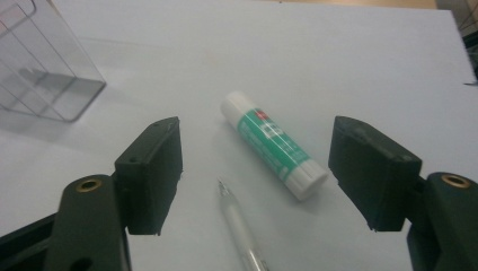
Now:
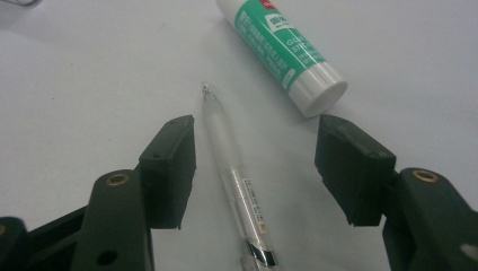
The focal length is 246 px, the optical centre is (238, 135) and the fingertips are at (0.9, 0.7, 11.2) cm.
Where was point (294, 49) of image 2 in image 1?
[285, 151]
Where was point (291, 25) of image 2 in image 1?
[280, 131]
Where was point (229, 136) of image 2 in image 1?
[244, 222]
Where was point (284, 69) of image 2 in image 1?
[280, 167]
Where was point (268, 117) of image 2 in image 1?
[271, 203]
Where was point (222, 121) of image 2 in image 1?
[237, 211]
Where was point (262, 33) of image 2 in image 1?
[259, 139]
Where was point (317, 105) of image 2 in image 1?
[307, 191]
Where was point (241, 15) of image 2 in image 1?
[242, 124]
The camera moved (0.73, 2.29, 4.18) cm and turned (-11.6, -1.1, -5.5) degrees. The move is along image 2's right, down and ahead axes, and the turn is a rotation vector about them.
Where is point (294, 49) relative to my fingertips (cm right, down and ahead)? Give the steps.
Match in image 1: (285, 151)
Lens distortion: small
Corrected for the turn = (285, 151) rotated by (11.6, 1.1, 5.5) degrees = (291, 106)
Parallax in y = 106 - 49 = 57 px
Pixels from centre = 106 - 135 = -29 px
Depth = (focal length * move down - pixels from centre * move ahead) / parallax = (246 * 2.29 - (-29) * 4.18) / 57 = (563.34 - (-121.22)) / 57 = 684.56 / 57 = 12.0 cm
Right of the camera = (x - centre x) * depth / focal length = (294 - 238) * 12.0 / 246 = 2.7 cm
Down from the camera = (y - centre y) * depth / focal length = (49 - 135) * 12.0 / 246 = -4.2 cm
Offset = (right, down, depth) - fingertips = (2.7, -4.2, 12.0) - (0.9, 0.7, 11.2) = (1.8, -4.9, 0.8) cm
Would closing now pinch that exact spot? no
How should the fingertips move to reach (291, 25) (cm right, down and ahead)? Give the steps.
Match in image 1: (280, 131)
Lens distortion: small
Corrected for the turn = (280, 131) rotated by (11.6, 1.1, 5.5) degrees = (289, 85)
Parallax in y = 85 - 25 = 60 px
Pixels from centre = 85 - 135 = -50 px
Depth = (focal length * move down - pixels from centre * move ahead) / parallax = (246 * 2.29 - (-50) * 4.18) / 60 = (563.34 - (-209)) / 60 = 772.34 / 60 = 12.9 cm
Right of the camera = (x - centre x) * depth / focal length = (291 - 238) * 12.9 / 246 = 2.8 cm
Down from the camera = (y - centre y) * depth / focal length = (25 - 135) * 12.9 / 246 = -5.8 cm
Offset = (right, down, depth) - fingertips = (2.8, -5.8, 12.9) - (0.9, 0.7, 11.2) = (1.9, -6.5, 1.7) cm
Would closing now pinch that exact spot? no
